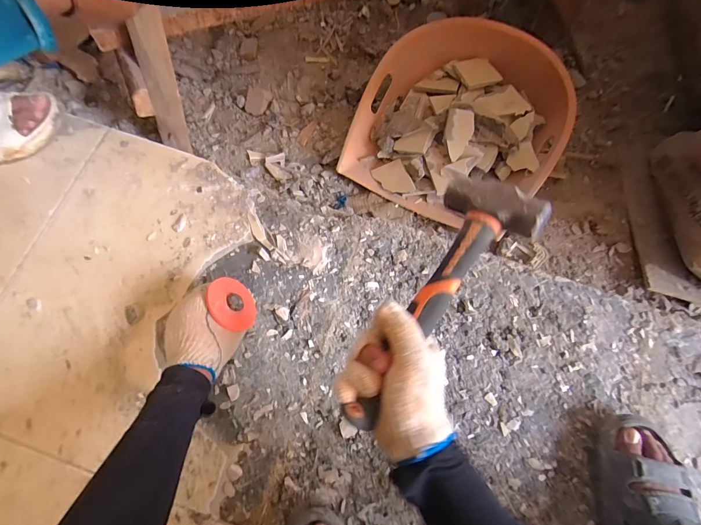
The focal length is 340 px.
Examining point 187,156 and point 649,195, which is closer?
point 187,156

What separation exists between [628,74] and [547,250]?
1.809ft

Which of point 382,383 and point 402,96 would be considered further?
point 402,96

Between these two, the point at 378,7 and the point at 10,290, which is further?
the point at 378,7

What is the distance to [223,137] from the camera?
78.2cm

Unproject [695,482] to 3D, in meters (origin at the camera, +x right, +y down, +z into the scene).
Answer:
(0.526, 0.336, 0.506)

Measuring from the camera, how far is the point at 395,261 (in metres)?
0.58

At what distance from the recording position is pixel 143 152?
624 mm

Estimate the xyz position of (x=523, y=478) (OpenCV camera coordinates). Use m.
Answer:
(0.255, 0.319, 0.494)

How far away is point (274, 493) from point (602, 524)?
472 millimetres

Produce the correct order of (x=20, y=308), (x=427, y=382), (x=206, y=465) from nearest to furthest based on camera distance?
(x=427, y=382) < (x=206, y=465) < (x=20, y=308)

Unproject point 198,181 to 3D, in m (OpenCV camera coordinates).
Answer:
(-0.272, -0.146, 0.610)

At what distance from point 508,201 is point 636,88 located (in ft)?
2.65

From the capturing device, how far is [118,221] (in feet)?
1.94

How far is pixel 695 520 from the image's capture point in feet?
1.39

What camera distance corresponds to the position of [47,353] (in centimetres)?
52.4

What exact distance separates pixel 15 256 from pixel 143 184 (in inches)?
9.07

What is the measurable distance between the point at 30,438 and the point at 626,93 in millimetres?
1366

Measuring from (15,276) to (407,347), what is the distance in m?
0.66

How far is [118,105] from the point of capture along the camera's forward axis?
0.79 meters

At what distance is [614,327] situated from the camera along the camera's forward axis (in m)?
0.56

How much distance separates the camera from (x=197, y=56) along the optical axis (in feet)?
2.77

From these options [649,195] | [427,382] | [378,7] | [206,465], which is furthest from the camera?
[378,7]
